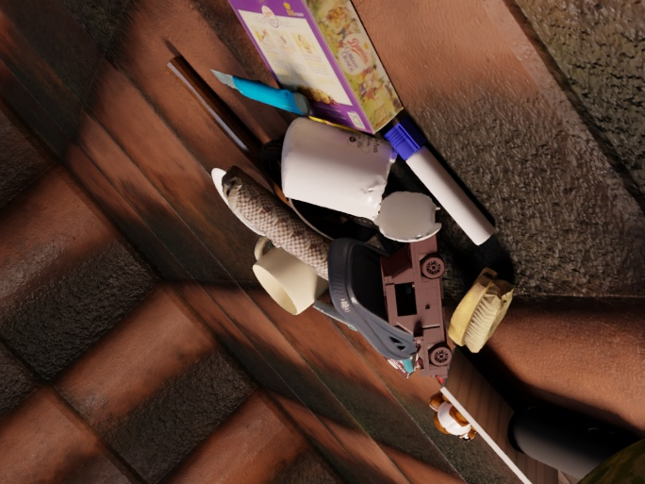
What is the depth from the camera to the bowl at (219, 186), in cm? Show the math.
Opposite edges: (217, 167), (255, 233)
Real span across the view ~ 10.0 cm
Span in pixels = sqrt((255 - 217)**2 + (233 - 167)**2) = 76 px
Focal length ~ 870 px
Depth = focal length * real span / span in pixels = 870 * 10.0 / 76 = 114.5 cm
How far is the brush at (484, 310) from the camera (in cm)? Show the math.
Opposite edges: (502, 279), (458, 346)
Real span across the view ~ 8.4 cm
Span in pixels = sqrt((502 - 458)**2 + (346 - 279)**2) = 80 px
Depth = focal length * real span / span in pixels = 870 * 8.4 / 80 = 91.3 cm
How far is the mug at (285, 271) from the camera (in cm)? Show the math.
Opposite edges: (254, 249), (315, 303)
Real span across the view ~ 11.6 cm
Span in pixels = sqrt((315 - 254)**2 + (303 - 249)**2) = 81 px
Depth = focal length * real span / span in pixels = 870 * 11.6 / 81 = 124.6 cm
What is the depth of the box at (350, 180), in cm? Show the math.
Opposite edges: (280, 161), (441, 225)
Real span across the view ~ 16.5 cm
Span in pixels = sqrt((441 - 280)**2 + (225 - 161)**2) = 173 px
Depth = focal length * real span / span in pixels = 870 * 16.5 / 173 = 83.0 cm
